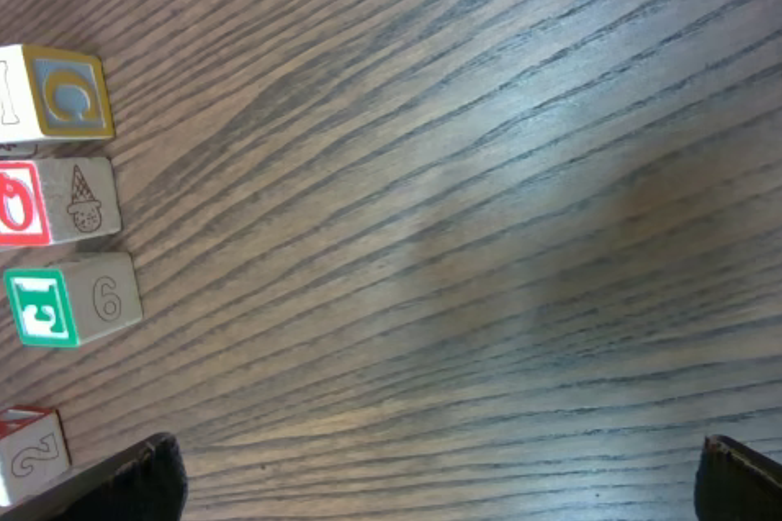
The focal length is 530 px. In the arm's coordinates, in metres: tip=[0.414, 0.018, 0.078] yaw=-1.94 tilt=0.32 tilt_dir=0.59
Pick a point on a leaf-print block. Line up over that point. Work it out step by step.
Leaf-print block: pixel (7, 451)
Where the gripper would land: (505, 314)
Error right in the image: about -0.209 m
Error up in the image: about -0.075 m
Image right, in the arm's axes = (cos(yaw), sin(yaw)) = (cos(-1.94), sin(-1.94)) = (-0.361, -0.933)
Image up, in the arm's axes = (-sin(yaw), cos(yaw)) = (0.933, -0.361)
Move = error right * image right + error up * image up = -0.209 * (-0.361, -0.933) + (-0.075) * (0.933, -0.361) = (0.005, 0.222) m
New position = tip + move = (0.414, 0.018) + (0.005, 0.222) = (0.419, 0.240) m
Distance to move = sqrt(0.005^2 + 0.222^2) = 0.222 m
Lined up already (within 0.02 m)? 0.222 >= 0.02, so no
